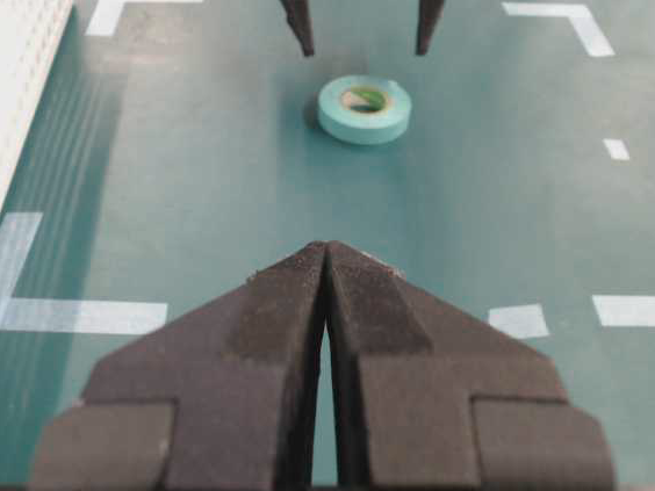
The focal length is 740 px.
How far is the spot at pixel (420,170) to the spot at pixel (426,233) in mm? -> 51 mm
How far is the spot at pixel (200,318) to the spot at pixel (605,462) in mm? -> 52 mm
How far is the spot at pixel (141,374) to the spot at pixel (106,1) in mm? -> 502 mm
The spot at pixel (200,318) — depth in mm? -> 98 mm
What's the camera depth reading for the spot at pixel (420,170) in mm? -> 410 mm
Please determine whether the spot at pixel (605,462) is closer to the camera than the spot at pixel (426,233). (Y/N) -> Y
